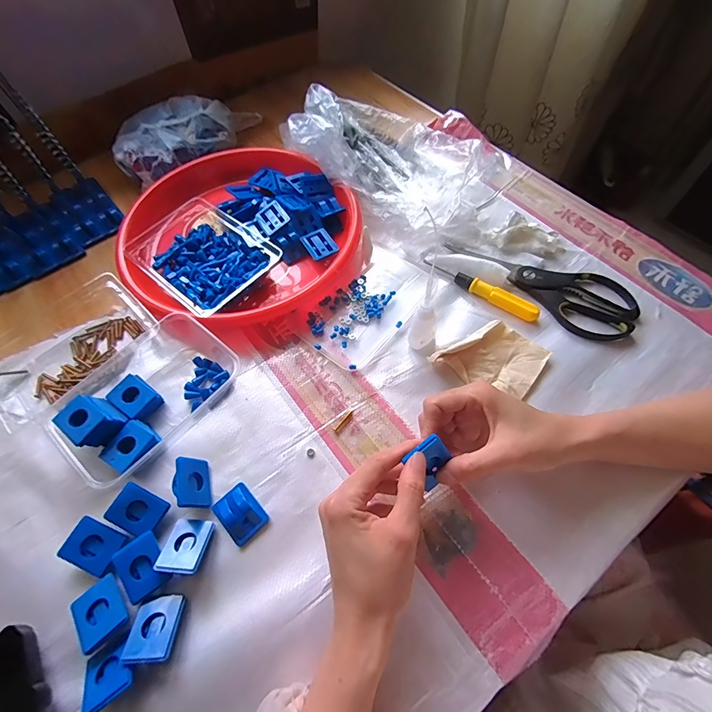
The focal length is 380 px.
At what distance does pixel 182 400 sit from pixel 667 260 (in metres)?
0.593

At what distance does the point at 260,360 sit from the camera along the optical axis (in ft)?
1.378

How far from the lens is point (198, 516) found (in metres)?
0.336

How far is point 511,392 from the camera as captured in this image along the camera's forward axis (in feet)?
1.241

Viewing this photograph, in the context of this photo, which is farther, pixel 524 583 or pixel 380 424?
pixel 380 424

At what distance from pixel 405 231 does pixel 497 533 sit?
35.8 cm

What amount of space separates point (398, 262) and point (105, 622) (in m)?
0.446

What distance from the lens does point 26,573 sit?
32.2 cm

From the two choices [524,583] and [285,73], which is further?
[285,73]

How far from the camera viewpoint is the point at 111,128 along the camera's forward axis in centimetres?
60.9

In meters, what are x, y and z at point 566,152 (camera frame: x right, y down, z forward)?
(0.733, -0.706, 1.306)

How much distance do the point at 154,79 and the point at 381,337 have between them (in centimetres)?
59.1

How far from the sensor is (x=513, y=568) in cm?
30.7

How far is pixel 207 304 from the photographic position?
1.407 ft

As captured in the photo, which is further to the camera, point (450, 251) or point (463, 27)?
point (463, 27)

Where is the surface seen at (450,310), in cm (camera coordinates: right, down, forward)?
(11.1, -5.4, 44.0)

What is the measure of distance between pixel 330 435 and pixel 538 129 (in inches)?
51.08

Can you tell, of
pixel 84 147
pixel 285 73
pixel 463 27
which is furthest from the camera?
pixel 463 27

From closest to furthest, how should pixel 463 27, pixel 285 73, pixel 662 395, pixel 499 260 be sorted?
pixel 662 395 < pixel 499 260 < pixel 285 73 < pixel 463 27

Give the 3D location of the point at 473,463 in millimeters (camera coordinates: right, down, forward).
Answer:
(90, 83, 288)

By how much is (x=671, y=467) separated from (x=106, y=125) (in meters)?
0.864

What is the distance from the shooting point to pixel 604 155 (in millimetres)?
1496

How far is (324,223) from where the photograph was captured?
0.492 m
